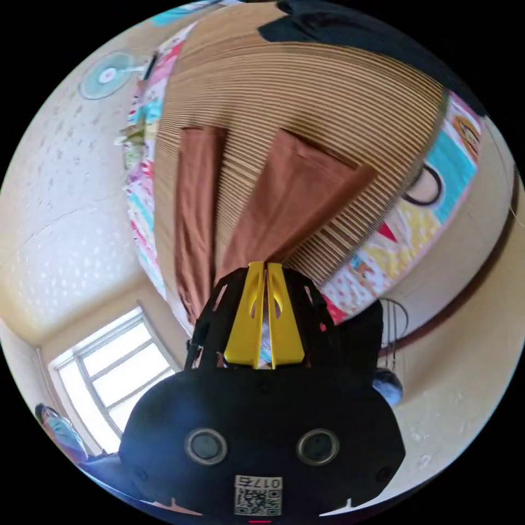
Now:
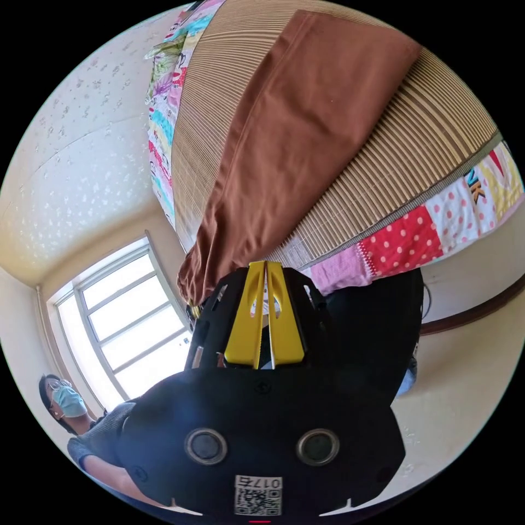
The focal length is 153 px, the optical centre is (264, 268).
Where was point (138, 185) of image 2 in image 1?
[126, 260]
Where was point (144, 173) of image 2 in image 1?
[130, 248]
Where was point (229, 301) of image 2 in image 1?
on the gripper
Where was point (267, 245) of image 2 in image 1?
hidden
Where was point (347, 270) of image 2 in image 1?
hidden
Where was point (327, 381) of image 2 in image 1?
on the gripper
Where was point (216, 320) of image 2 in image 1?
on the gripper
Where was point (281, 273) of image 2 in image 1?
on the gripper
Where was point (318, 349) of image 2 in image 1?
on the gripper
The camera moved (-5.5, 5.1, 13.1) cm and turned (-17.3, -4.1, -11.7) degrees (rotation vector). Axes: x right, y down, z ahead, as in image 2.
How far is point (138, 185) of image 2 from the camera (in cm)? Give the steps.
Match in image 1: (126, 260)
Lens distortion: too large to triangulate
Depth ≈ 95.7 cm
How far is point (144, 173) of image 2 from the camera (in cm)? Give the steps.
Match in image 1: (130, 248)
Lens distortion: too large to triangulate
Depth ≈ 90.7 cm
